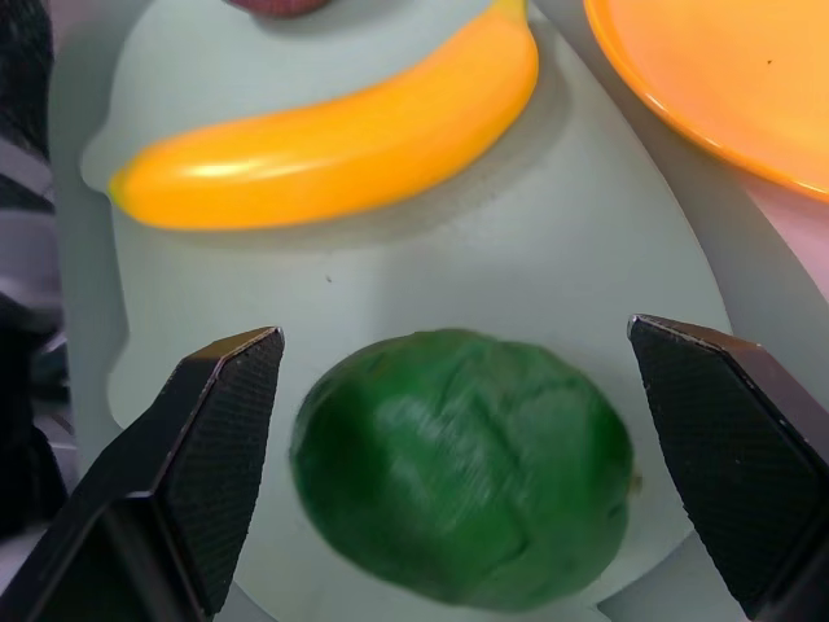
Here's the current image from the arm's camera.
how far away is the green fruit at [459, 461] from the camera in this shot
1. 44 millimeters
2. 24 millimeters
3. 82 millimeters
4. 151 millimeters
3. 82 millimeters
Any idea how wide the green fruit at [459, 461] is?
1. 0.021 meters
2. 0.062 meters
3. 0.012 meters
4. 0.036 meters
2. 0.062 meters
